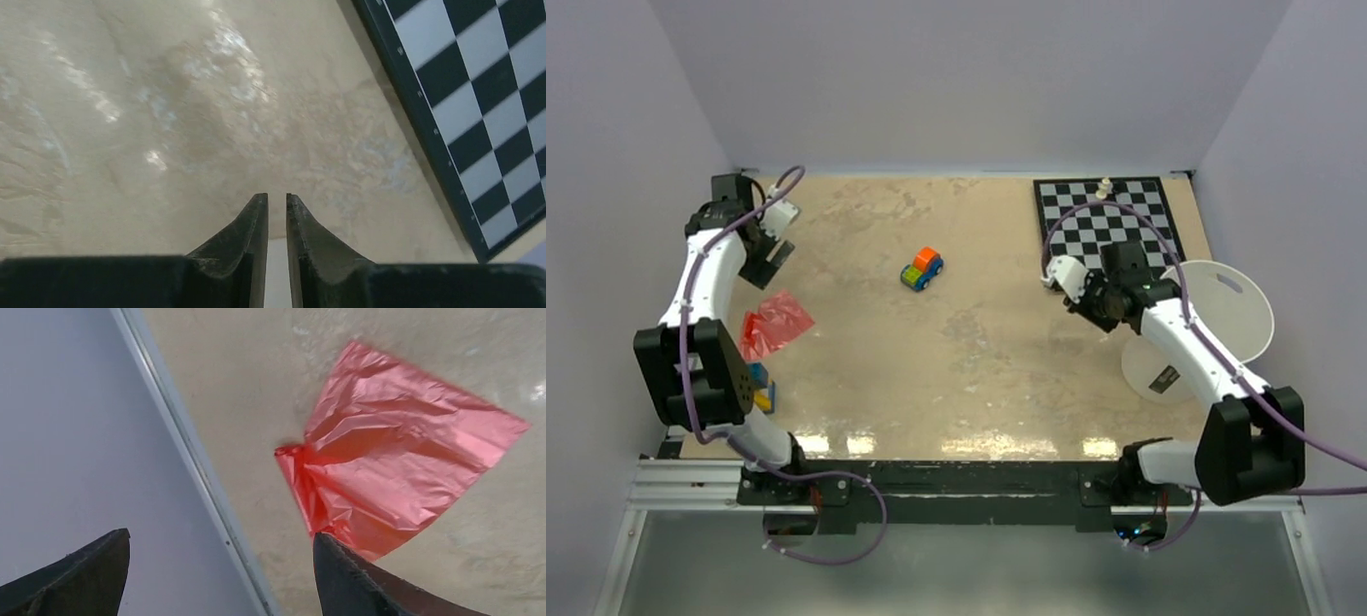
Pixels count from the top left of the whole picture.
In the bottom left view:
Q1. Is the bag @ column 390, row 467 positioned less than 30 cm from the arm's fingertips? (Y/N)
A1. Y.

